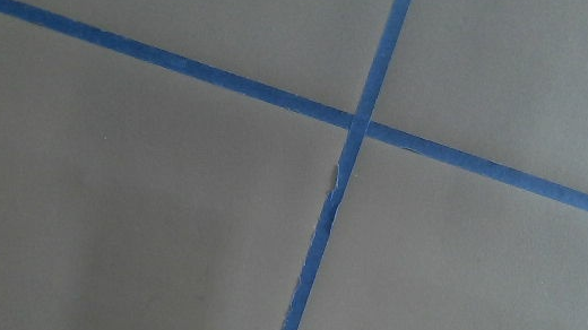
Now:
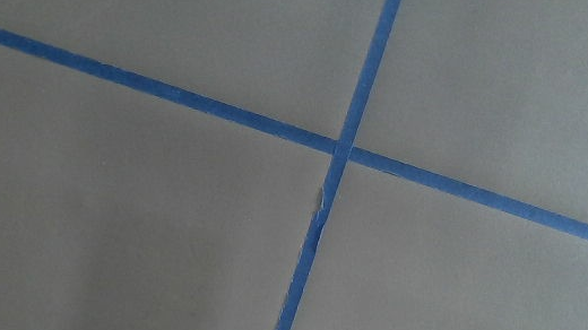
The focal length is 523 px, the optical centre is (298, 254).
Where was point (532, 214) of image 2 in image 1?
[560, 194]
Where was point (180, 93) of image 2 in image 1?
[186, 63]
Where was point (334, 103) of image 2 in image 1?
[350, 74]
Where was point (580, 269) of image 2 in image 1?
out of view
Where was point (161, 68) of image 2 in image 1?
[165, 36]
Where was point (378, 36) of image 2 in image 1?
[398, 1]
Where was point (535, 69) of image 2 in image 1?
[567, 38]
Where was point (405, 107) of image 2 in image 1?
[427, 79]
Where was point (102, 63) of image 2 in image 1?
[103, 31]
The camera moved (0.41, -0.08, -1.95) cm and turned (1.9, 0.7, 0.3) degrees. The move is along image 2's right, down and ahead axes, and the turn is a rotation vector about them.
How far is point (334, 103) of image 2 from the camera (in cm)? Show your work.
In image 1: (350, 74)
Lens distortion: small
Without the rotation = (350, 74) rotated by (-1.9, -0.7, -0.3) degrees = (342, 93)
Shift in y = 93 - 103 = -10 px
Pixels from centre = 93 - 254 = -161 px
Depth = (focal length × move down - pixels from centre × move ahead) / shift = (523 × (-0.08) - (-161) × (-1.95)) / (-10) = (-41.84 - 313.95) / (-10) = -355.79 / (-10) = 35.6 cm
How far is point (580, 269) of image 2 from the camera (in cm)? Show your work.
In image 1: out of view, so can't triangulate
Depth by eye ≈ 36.4 cm
